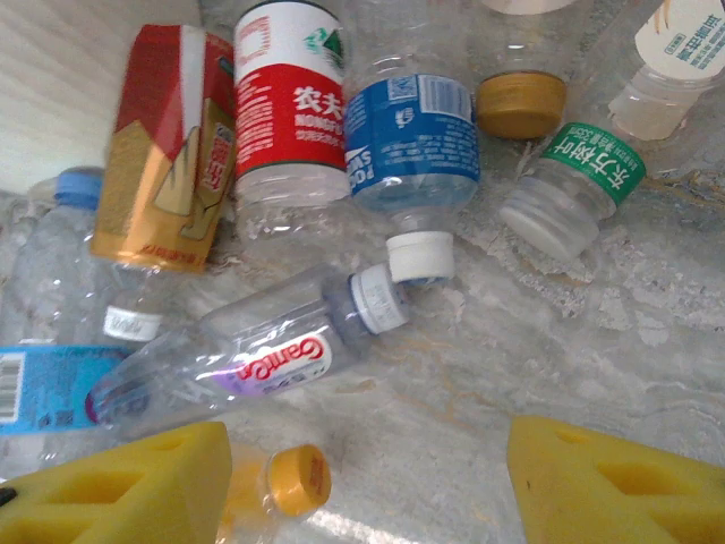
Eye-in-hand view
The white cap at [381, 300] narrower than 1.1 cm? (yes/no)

No.

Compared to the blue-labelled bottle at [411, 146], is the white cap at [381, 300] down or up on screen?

Down.

